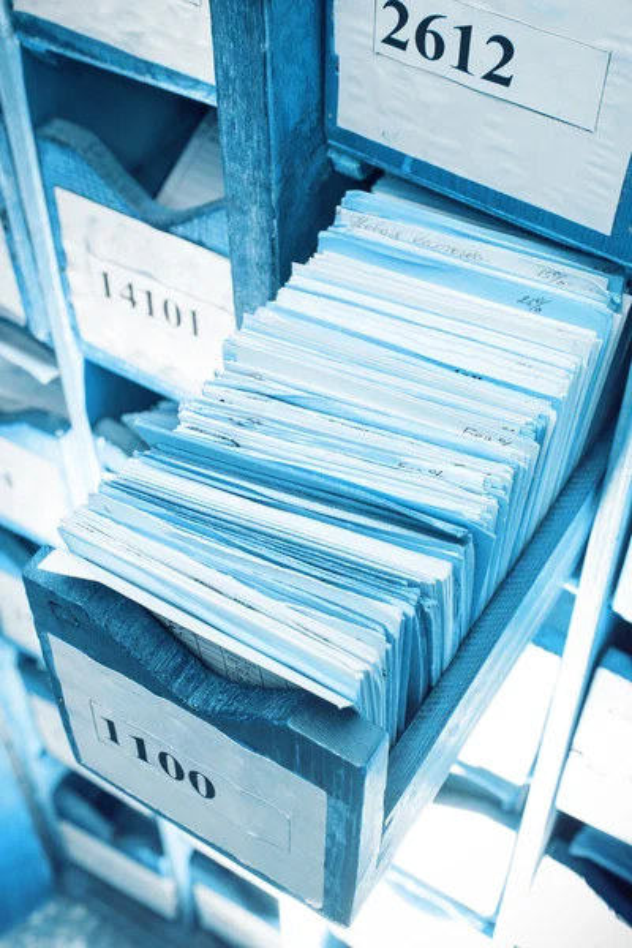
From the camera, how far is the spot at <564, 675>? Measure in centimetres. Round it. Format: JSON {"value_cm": 98}
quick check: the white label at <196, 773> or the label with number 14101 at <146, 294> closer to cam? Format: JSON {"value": "white label"}
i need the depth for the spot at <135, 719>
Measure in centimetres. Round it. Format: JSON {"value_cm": 71}
